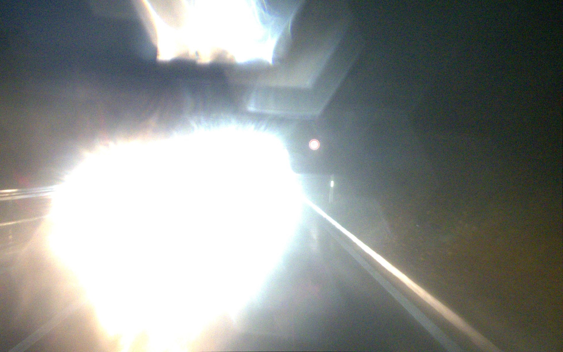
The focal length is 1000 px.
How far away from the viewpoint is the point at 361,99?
189 ft

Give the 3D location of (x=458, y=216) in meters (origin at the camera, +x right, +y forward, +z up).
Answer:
(2.79, 15.69, -0.68)

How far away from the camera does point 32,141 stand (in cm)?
3103

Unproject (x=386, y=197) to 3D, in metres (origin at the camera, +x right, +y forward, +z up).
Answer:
(2.43, 22.89, -0.57)

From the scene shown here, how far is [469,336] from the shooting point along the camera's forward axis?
28.6 ft

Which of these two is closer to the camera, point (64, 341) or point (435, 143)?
point (64, 341)

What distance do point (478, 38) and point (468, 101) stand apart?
190 cm

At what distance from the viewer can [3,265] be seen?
14.0 metres

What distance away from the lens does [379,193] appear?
23497 mm

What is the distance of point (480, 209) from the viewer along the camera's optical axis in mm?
15274

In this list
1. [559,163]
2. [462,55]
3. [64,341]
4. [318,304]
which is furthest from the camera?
[318,304]

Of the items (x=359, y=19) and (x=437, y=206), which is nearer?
(x=437, y=206)

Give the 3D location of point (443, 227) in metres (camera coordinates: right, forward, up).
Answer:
(2.78, 17.05, -0.92)

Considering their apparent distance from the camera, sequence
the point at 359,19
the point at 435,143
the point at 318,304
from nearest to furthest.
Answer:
the point at 435,143, the point at 359,19, the point at 318,304

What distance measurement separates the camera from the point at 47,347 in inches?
336

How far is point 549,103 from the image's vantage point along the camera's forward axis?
65.1ft

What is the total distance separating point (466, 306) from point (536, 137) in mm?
8690

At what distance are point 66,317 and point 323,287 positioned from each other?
4831 cm

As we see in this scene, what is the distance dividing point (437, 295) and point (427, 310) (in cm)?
85

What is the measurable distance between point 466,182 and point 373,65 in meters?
24.4

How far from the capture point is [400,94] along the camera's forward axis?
4365cm

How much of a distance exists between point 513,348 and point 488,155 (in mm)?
12562

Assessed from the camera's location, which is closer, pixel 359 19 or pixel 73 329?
pixel 73 329
